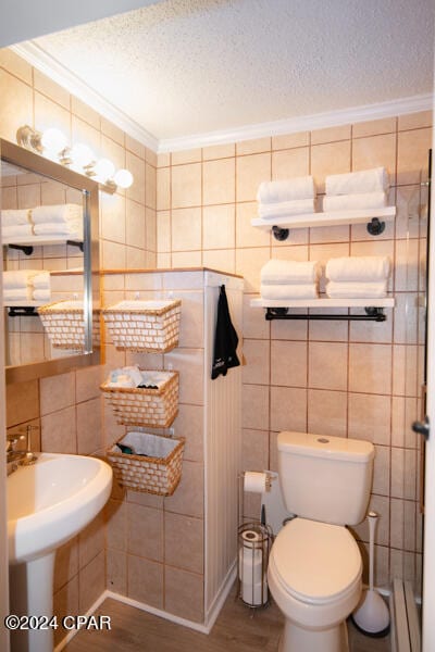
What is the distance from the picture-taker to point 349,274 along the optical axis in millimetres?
1778

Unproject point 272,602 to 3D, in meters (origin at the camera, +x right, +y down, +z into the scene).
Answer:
(0.28, 1.41, 1.96)

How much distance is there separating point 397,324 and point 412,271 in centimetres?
27

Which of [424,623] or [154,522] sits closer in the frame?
[424,623]

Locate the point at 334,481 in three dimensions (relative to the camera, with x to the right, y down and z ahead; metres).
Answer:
(0.55, 0.74, 1.82)

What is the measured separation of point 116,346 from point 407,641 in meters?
1.67

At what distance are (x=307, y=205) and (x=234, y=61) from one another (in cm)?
68

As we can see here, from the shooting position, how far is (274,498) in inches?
85.8

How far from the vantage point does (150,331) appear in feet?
5.10

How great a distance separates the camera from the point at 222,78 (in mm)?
1693

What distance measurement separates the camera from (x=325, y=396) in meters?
2.08

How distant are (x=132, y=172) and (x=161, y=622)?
2309 mm

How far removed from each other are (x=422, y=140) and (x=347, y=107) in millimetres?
404

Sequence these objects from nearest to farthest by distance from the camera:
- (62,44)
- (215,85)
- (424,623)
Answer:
1. (424,623)
2. (62,44)
3. (215,85)

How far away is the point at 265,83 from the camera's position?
1734 mm

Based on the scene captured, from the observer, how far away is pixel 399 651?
150 centimetres

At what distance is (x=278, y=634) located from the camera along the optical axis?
1768 millimetres

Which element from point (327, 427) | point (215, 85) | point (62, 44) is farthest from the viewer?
point (327, 427)

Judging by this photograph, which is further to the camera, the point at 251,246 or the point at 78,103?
the point at 251,246

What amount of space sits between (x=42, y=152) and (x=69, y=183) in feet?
0.46

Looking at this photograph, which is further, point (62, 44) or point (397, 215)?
point (397, 215)

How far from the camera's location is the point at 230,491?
2070mm

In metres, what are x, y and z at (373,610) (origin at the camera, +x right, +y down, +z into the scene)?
(0.73, 1.33, 1.80)
